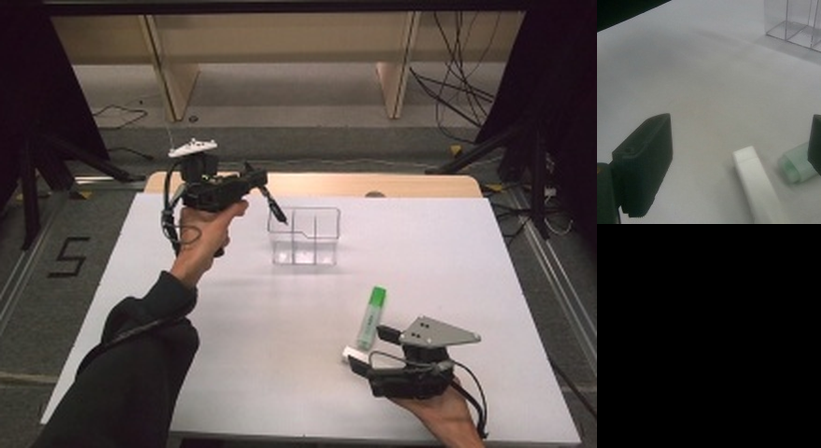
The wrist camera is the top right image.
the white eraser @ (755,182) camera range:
14 centimetres
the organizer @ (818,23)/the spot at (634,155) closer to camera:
the spot at (634,155)
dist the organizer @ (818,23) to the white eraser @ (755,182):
21 centimetres
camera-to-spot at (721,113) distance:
22 centimetres
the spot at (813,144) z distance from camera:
9 centimetres
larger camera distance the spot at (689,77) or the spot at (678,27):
the spot at (678,27)
